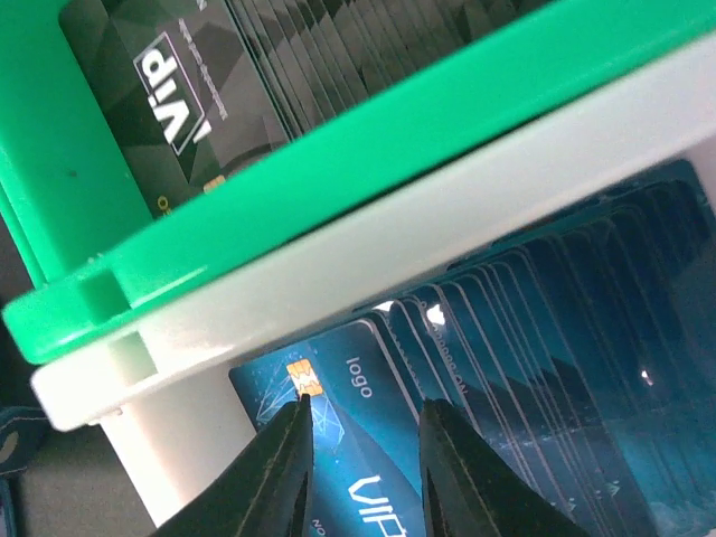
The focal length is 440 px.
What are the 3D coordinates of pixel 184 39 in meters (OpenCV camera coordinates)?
(-0.048, -0.066, 0.123)

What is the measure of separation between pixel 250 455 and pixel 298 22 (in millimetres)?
108

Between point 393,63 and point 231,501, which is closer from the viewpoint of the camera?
point 231,501

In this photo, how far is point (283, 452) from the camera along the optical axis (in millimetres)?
69

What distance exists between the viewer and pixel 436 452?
0.08 meters

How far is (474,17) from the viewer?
0.11m

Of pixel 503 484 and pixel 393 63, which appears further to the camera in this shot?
pixel 393 63

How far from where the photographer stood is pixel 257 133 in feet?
0.40

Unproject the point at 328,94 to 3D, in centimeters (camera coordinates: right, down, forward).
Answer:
(-0.7, -4.7, 11.8)

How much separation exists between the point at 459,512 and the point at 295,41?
11.6 cm

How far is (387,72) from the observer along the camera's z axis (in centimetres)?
11.5

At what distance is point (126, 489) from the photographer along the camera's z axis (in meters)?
0.16

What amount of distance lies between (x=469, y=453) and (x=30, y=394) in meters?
0.17

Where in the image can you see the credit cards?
[537, 369]

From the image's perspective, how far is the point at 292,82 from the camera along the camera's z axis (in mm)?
119

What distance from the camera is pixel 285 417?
3.18 inches
